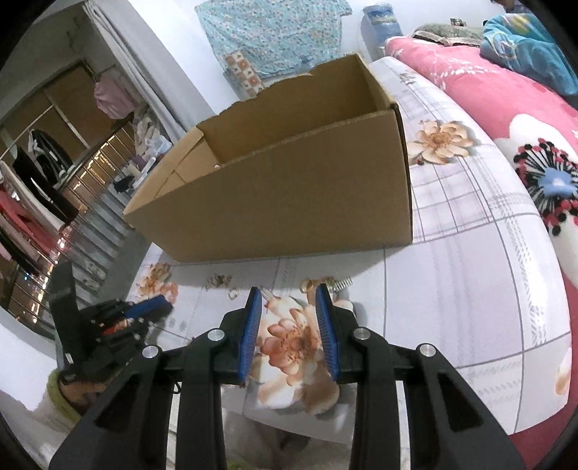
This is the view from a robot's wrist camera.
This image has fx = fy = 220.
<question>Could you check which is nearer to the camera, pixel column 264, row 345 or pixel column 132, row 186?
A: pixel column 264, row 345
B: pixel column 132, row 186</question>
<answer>A: pixel column 264, row 345</answer>
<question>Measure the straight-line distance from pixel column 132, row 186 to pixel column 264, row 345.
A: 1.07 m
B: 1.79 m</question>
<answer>B: 1.79 m</answer>
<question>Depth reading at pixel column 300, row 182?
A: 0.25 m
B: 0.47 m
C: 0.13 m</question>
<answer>C: 0.13 m</answer>
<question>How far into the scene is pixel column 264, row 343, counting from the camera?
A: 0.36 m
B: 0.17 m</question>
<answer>B: 0.17 m</answer>
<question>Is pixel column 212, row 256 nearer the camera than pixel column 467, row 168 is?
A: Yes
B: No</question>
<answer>B: No</answer>
